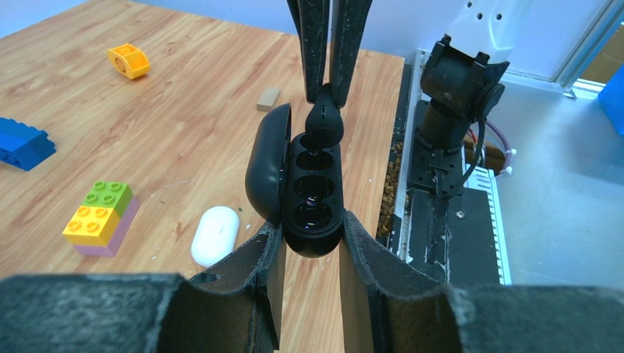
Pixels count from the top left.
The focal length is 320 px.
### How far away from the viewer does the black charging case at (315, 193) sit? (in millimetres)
135 mm

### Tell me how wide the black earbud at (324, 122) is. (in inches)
0.5 in

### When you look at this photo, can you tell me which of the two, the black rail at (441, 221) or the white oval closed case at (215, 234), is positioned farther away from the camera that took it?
the black rail

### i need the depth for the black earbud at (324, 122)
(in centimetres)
12.4 cm

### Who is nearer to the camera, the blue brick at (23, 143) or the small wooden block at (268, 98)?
the blue brick

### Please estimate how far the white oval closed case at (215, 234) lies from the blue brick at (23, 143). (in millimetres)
254 mm

